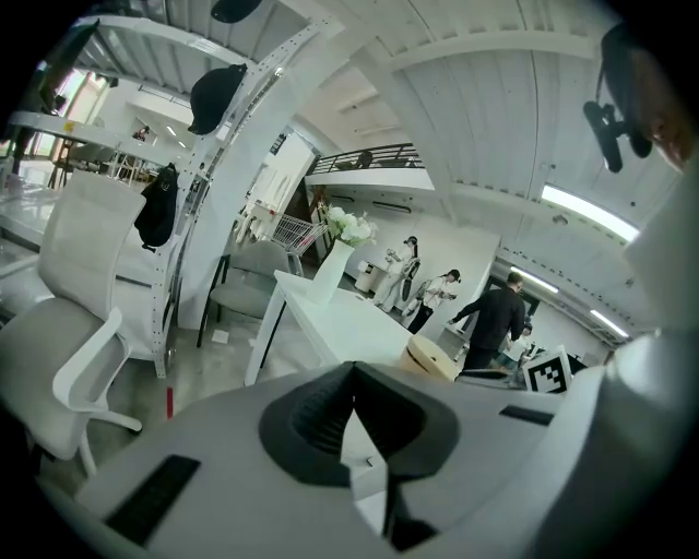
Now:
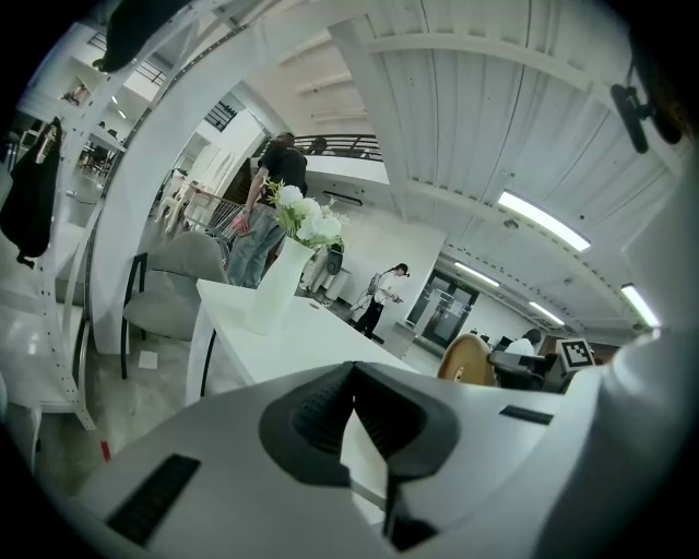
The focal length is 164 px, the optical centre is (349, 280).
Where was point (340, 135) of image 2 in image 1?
[384, 147]
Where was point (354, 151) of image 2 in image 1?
[399, 161]
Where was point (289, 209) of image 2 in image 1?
[336, 221]
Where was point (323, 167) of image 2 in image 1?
[370, 179]
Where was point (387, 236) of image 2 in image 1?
[437, 241]
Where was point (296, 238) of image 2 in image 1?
[340, 239]
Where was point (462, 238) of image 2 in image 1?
[516, 240]
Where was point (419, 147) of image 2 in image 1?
[458, 151]
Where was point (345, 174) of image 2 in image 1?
[391, 183]
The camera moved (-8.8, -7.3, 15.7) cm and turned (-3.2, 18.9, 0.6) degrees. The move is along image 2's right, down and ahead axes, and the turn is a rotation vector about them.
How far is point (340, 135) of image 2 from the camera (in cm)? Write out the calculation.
Same point in image 1: (384, 147)
Lens distortion: too large to triangulate
Estimated depth ≈ 337.9 cm
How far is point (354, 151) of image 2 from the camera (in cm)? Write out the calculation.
Same point in image 1: (399, 161)
Lens distortion: too large to triangulate
Estimated depth ≈ 310.1 cm
